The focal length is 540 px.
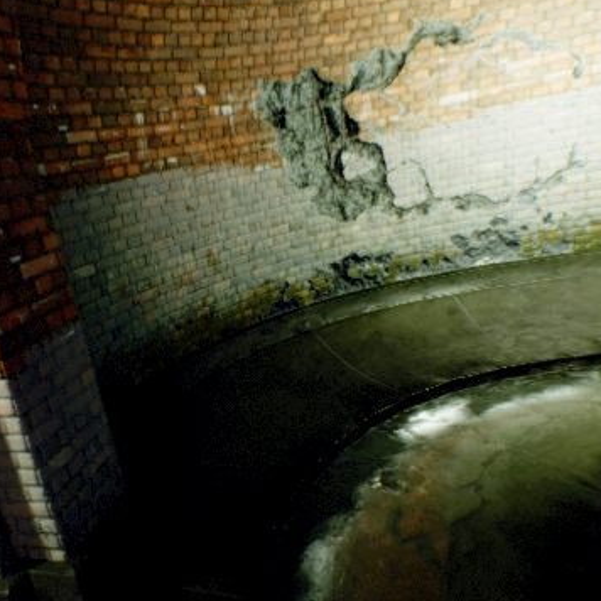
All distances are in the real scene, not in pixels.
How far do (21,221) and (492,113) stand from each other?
5207 millimetres

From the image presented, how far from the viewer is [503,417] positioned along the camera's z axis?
4.63m

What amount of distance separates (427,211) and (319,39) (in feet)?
6.96

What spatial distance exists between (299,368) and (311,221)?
63.2 inches

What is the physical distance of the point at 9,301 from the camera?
2.28 metres

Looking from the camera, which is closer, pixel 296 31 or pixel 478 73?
pixel 296 31

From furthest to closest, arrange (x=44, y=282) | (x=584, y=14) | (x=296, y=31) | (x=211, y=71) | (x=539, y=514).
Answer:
(x=584, y=14) > (x=296, y=31) > (x=211, y=71) > (x=539, y=514) > (x=44, y=282)

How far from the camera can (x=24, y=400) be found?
229 centimetres

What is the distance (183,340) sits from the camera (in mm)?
4904

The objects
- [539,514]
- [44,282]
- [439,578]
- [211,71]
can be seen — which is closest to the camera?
[44,282]

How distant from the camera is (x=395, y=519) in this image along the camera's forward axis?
3478 millimetres

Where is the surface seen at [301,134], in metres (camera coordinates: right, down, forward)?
(-0.05, -1.63, 5.72)

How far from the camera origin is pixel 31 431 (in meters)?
2.31

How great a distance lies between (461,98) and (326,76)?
146 cm

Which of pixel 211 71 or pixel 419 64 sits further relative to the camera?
pixel 419 64

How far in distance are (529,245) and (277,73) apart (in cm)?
335

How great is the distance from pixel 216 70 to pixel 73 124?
167cm

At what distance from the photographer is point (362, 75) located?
19.2 feet

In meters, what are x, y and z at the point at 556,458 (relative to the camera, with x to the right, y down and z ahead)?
(1.72, 1.12, 3.99)

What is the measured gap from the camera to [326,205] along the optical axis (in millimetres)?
6022

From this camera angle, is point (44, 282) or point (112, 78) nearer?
point (44, 282)

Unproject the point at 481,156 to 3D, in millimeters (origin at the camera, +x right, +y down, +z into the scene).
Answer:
(1838, -1475, 6352)

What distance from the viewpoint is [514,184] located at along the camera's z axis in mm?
6439
